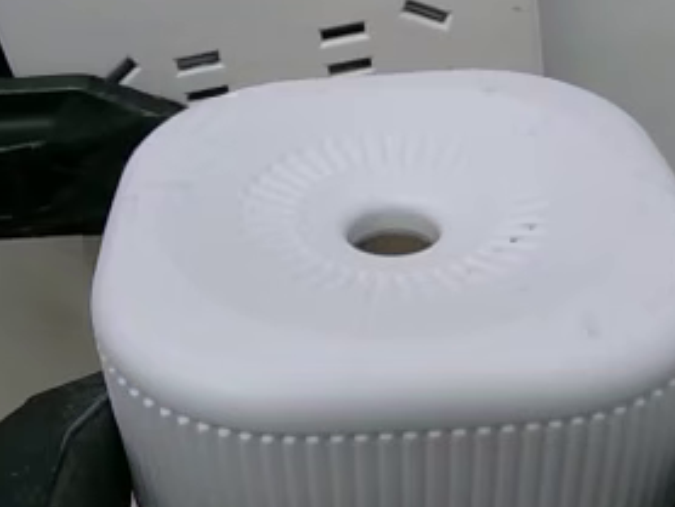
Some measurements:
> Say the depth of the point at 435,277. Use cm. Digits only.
8.3
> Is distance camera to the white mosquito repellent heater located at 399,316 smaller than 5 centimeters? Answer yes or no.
No
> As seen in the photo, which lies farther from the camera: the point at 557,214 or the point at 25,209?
point at 25,209
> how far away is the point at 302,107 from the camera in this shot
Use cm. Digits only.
11.2
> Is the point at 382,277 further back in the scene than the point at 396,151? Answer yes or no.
No
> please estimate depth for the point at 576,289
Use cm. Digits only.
8.0
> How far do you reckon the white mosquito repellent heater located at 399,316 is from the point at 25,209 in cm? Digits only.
9.7
